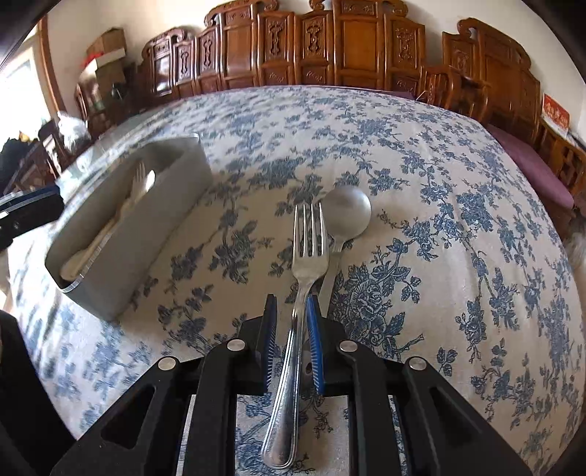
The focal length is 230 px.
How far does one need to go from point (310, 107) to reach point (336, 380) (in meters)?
0.455

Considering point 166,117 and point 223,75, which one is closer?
point 166,117

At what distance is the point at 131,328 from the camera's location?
0.136 metres

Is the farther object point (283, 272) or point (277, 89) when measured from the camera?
point (277, 89)

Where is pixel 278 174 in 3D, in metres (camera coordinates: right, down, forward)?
(-0.014, -0.080, 0.237)

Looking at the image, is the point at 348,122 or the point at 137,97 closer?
the point at 348,122

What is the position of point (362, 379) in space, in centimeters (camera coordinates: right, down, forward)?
(2.2, 4.2, 6.0)

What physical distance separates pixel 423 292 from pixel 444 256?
0.043 meters

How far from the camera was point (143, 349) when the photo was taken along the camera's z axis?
12.6 cm

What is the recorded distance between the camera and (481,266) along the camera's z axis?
0.470 feet

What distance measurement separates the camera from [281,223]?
0.190 metres

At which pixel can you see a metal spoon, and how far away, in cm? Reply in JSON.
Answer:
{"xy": [346, 216], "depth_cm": 17.5}

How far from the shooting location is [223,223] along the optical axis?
19.6 centimetres

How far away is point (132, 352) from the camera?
12.4 cm

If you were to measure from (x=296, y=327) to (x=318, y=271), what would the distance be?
42 mm

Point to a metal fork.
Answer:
(302,293)

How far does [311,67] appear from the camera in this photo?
0.920 meters

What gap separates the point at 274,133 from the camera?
305mm

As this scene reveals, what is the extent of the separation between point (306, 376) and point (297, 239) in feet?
0.315

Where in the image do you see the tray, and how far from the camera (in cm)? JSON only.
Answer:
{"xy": [161, 220], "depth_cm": 17.6}
